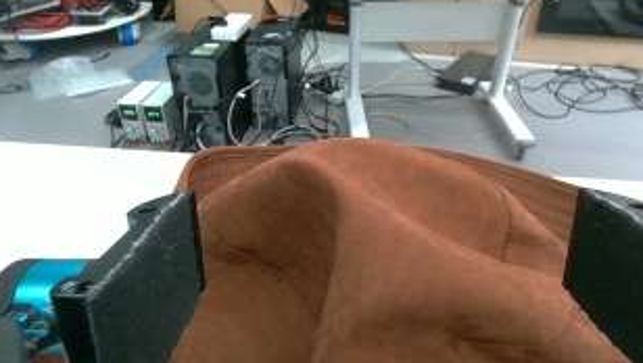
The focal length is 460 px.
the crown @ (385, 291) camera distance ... 0.4 feet
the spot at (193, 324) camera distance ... 0.7 feet
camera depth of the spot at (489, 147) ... 5.5 feet
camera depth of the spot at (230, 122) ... 5.2 feet
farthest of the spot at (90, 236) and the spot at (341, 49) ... The spot at (341, 49)
